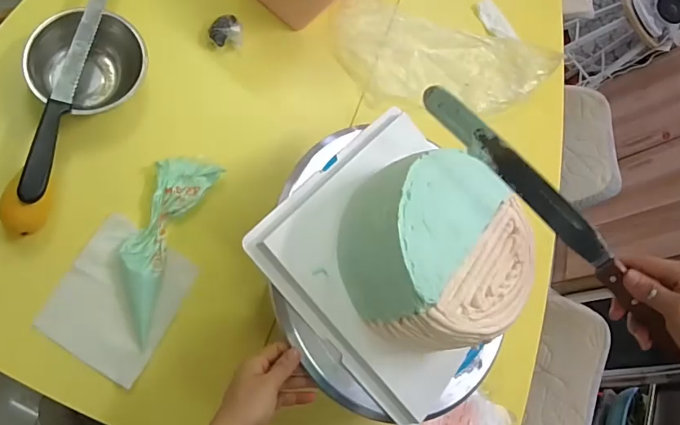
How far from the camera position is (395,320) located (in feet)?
1.48

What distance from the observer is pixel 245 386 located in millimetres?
415

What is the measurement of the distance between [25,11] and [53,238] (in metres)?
0.31

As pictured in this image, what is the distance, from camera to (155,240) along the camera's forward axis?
0.52m

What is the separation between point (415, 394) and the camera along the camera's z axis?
50.5cm

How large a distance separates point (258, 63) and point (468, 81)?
0.42m

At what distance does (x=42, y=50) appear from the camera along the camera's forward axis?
483mm

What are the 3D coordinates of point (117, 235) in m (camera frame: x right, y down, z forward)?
(-0.244, 0.024, 0.514)

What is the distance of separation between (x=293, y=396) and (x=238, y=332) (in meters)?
0.12

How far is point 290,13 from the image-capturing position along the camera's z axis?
2.390ft

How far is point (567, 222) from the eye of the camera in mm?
368

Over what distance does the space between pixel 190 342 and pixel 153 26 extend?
414mm

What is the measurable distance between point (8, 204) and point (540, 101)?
40.74 inches

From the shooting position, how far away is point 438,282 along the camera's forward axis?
431 millimetres

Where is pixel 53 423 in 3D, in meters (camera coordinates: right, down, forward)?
(-0.683, 0.506, 0.986)

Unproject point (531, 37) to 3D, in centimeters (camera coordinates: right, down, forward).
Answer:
(47.2, -42.9, 111.2)

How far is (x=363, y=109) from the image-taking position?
769 millimetres

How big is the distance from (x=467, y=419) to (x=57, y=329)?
569 millimetres
